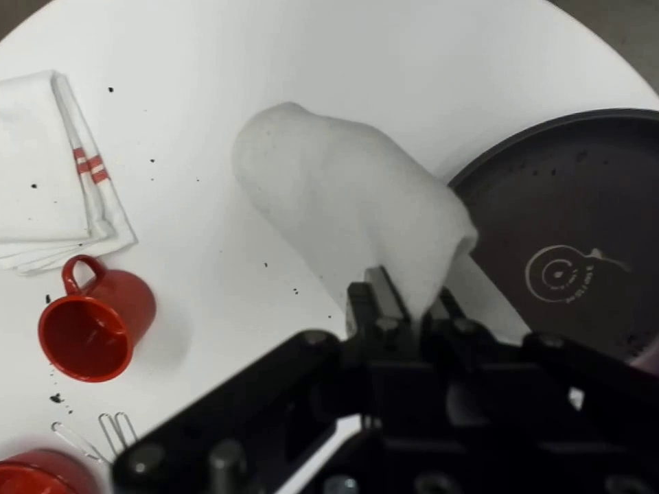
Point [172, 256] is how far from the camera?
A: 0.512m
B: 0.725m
A

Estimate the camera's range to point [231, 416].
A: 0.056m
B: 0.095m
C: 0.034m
B

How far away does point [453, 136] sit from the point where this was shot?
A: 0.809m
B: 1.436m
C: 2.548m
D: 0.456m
D

